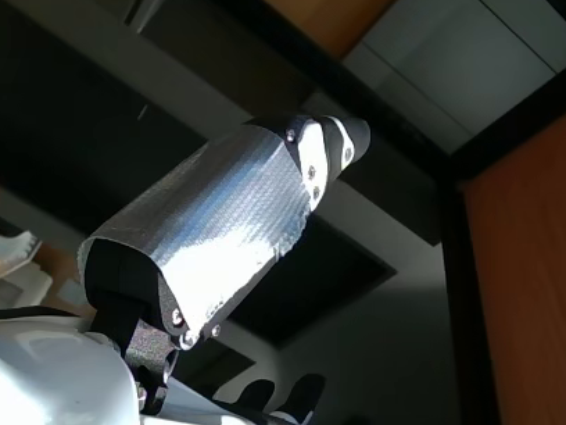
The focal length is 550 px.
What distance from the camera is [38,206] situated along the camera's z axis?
2922 millimetres

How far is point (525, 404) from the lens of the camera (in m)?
0.532

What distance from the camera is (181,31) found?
228.9cm

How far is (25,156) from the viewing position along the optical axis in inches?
114.91

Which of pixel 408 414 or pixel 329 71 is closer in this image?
pixel 329 71

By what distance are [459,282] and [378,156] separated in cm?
185.2

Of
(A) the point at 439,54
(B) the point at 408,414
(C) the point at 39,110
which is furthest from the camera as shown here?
(B) the point at 408,414

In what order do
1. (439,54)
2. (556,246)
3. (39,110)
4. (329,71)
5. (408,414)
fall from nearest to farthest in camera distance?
(556,246), (329,71), (439,54), (39,110), (408,414)

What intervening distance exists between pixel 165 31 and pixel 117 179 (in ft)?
2.979

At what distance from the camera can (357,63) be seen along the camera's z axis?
2263 mm

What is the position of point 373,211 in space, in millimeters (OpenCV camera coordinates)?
(391, 0, 2396)

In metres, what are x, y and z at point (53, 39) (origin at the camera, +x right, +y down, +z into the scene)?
(-0.998, -0.749, 2.368)

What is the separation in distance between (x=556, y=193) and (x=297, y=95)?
1882 mm

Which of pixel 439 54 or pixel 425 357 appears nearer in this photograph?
pixel 439 54

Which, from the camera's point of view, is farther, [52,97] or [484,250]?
[52,97]

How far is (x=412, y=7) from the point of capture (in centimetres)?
208.5

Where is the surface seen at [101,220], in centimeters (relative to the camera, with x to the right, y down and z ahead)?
(-102.8, 4.4, 305.1)

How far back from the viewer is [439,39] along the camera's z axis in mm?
2123

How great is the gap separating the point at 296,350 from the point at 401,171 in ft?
4.385

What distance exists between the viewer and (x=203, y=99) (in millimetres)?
2313

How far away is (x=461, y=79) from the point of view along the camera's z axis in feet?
7.190

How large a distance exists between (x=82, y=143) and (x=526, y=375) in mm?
2587

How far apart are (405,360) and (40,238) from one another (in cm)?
217.2
